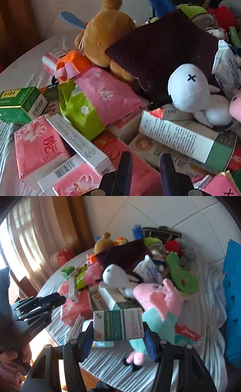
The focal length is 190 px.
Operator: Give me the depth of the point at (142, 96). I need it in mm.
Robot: 311
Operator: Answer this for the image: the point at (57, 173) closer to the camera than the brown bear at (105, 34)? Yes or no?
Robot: Yes
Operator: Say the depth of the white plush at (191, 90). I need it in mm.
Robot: 206
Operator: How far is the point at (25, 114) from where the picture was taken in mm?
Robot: 322
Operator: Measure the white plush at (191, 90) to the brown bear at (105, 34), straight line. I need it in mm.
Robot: 193
